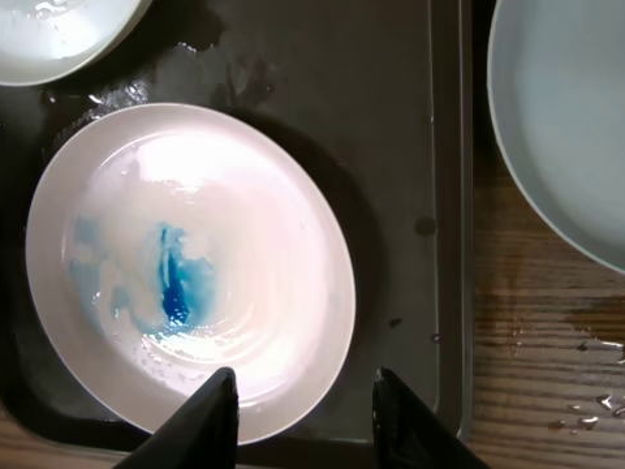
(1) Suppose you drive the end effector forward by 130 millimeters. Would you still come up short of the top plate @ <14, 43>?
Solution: yep
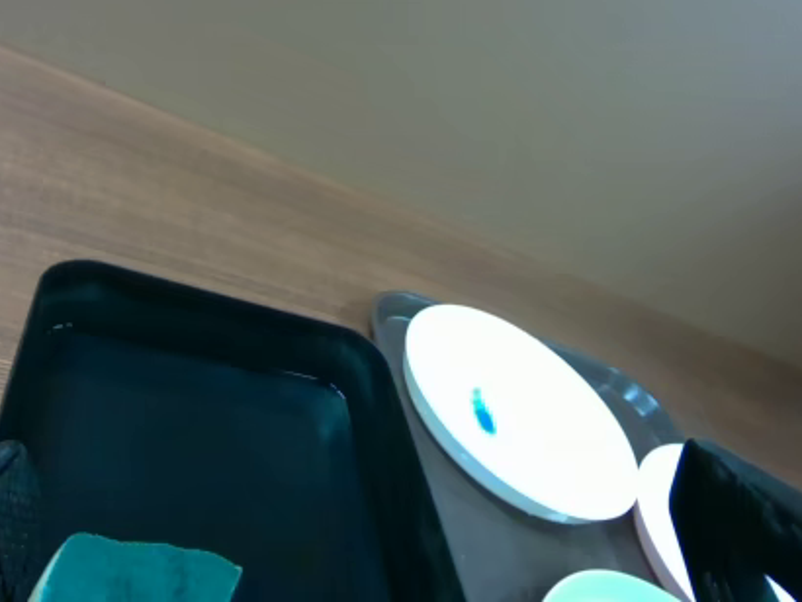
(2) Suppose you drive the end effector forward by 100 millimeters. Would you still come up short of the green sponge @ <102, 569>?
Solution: nope
